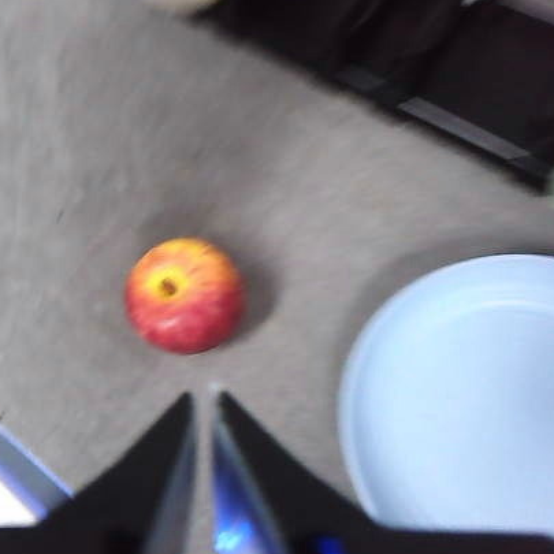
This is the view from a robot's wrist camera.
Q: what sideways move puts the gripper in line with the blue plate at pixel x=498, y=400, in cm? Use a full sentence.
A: To line the gripper up with the blue plate at pixel x=498, y=400, it needs to move 17.1 centimetres right.
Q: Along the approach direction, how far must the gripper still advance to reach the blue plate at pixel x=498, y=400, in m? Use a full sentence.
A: The fingertips would draw even with the blue plate at pixel x=498, y=400 after a forward move of 0.200 metres.
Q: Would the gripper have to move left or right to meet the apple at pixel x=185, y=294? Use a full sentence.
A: Horizontally, the apple at pixel x=185, y=294 is offset from the gripper to the left.
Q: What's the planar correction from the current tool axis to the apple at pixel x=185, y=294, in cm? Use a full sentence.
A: It's 1.3 centimetres left and 6.4 centimetres down in the gripper's frame.
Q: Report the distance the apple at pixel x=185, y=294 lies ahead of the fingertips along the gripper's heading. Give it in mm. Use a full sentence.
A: Counting only the direction the gripper points, the apple at pixel x=185, y=294 is ahead of the jaw tips by 227 millimetres.
